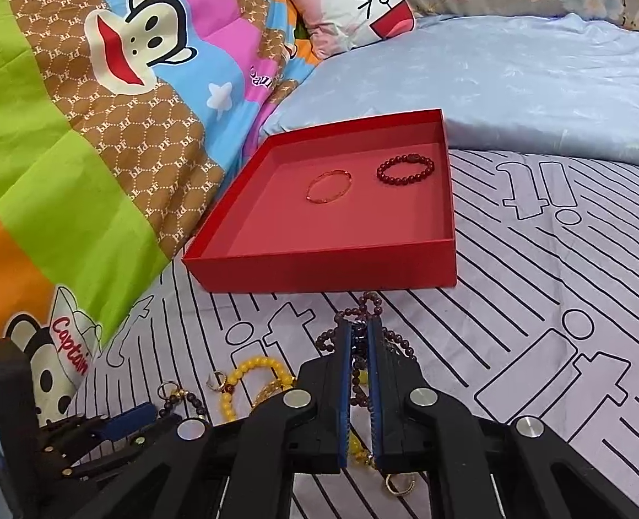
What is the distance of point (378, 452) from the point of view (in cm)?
6.7

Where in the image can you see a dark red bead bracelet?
(405, 167)

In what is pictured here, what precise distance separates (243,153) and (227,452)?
50.7 cm

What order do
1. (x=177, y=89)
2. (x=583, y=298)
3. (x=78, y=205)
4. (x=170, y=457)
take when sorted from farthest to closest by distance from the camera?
(x=177, y=89)
(x=78, y=205)
(x=583, y=298)
(x=170, y=457)

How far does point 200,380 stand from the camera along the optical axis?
0.859 ft

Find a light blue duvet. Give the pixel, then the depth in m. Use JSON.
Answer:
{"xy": [578, 97], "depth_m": 0.338}

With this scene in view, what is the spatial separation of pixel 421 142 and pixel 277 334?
11.80 inches

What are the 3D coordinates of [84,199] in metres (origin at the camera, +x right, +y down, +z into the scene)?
(-0.289, -0.069, 0.339)

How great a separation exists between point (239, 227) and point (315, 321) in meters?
0.176

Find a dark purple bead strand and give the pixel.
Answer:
[358, 312]

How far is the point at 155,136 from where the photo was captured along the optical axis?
0.401m

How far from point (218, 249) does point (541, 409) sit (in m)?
0.328

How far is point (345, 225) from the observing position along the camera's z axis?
34.4 cm

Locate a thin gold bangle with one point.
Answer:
(329,187)

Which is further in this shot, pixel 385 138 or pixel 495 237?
pixel 385 138

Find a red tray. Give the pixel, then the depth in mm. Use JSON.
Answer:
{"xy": [325, 265], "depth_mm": 261}

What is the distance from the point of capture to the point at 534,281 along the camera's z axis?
0.733 feet

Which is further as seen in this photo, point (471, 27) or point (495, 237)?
point (471, 27)

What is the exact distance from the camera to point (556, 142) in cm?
30.9

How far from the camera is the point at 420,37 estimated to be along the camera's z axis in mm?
748

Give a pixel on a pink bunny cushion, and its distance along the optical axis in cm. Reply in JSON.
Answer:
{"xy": [352, 6], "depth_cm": 72.6}

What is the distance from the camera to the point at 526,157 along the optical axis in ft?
1.068

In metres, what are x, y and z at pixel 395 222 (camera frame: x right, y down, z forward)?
(0.073, -0.035, 0.322)
